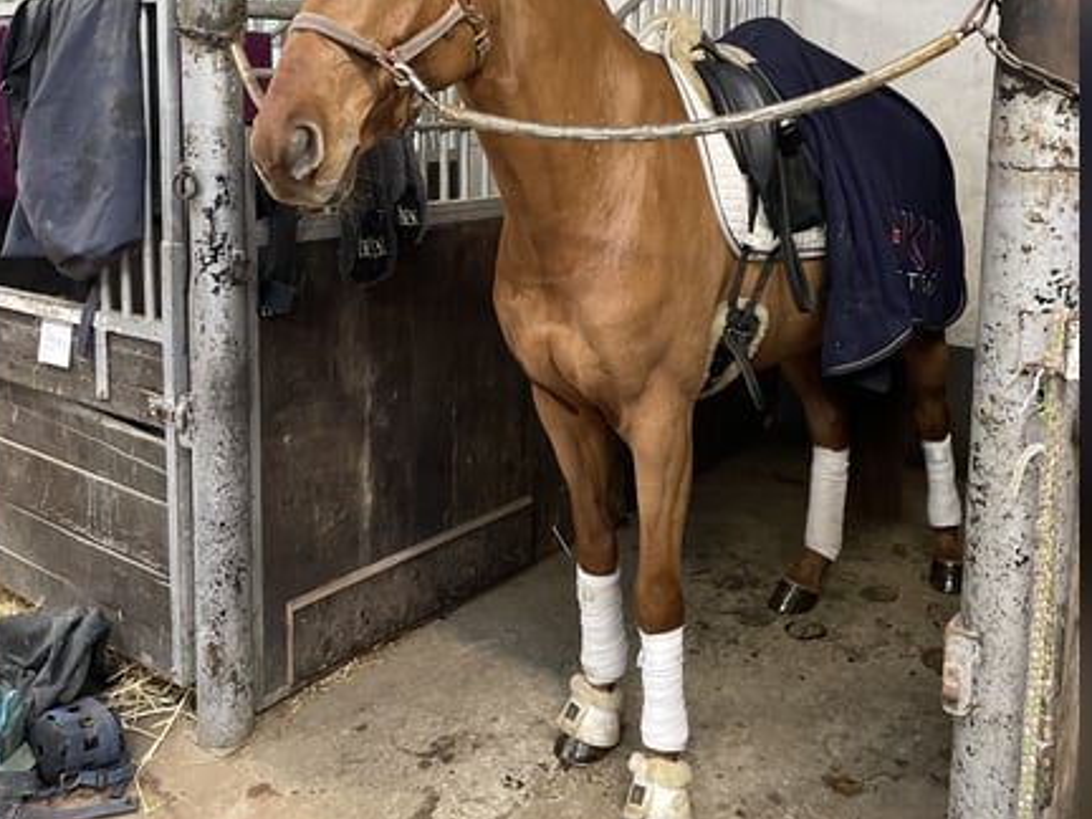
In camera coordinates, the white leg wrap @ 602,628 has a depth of 268 cm.
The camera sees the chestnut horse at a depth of 244 cm.
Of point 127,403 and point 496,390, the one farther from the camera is point 496,390.
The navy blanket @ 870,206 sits 292 cm from the camera.
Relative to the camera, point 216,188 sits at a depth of 265 cm.
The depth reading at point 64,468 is 316 cm.
